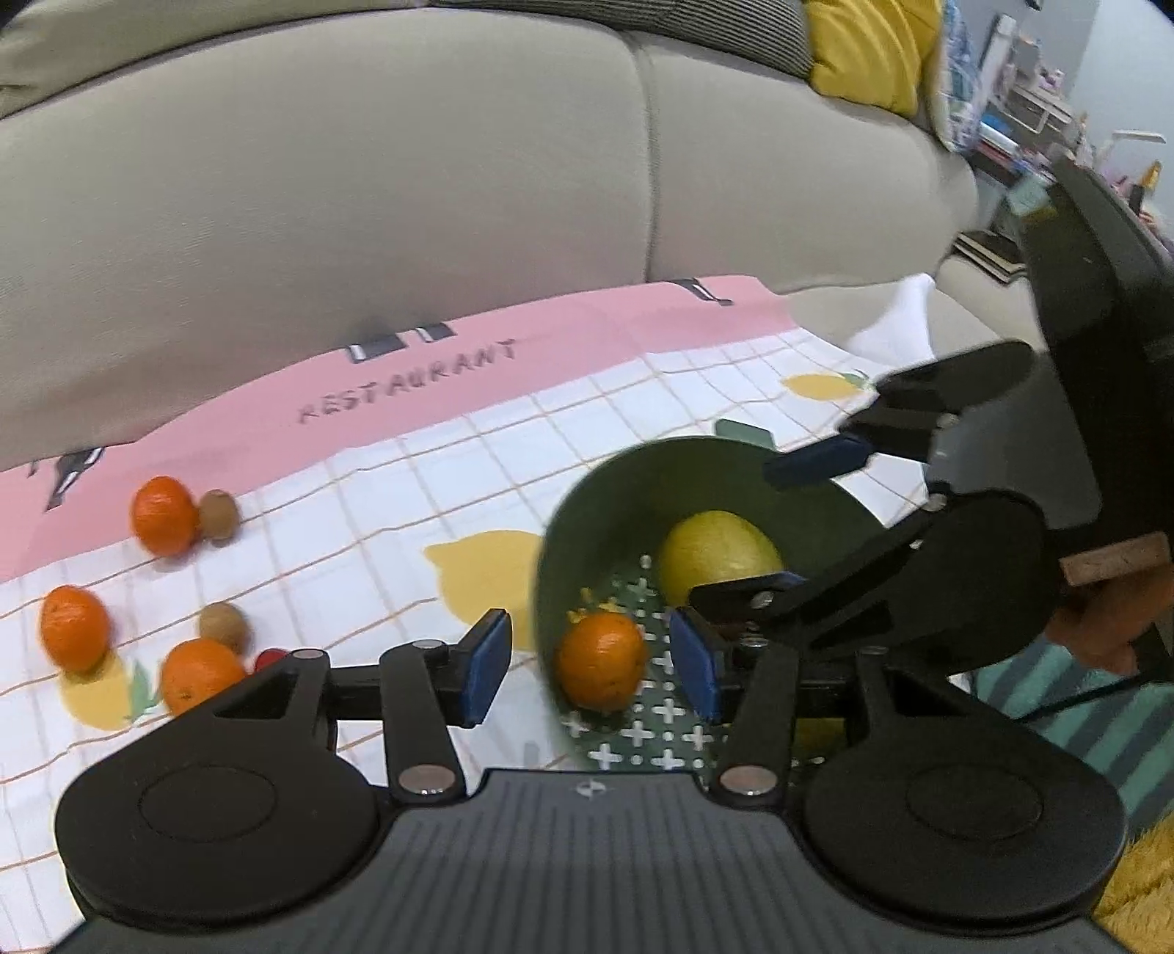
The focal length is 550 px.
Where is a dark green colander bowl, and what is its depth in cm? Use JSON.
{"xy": [605, 534], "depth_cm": 25.8}
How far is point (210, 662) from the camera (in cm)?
18.4
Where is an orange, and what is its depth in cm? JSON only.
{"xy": [601, 657], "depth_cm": 22.0}
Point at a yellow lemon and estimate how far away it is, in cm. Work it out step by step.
Location: (715, 544)
Opposite edges: (657, 570), (763, 533)
Size in pixels = √((763 - 657)² + (570 - 533)²) = 112 px
True size ≈ 5.5 cm
Distance = focal length · true size / size in pixels = 550 · 5.5 / 112 = 27.0 cm
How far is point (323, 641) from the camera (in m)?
0.236
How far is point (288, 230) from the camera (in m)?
0.323
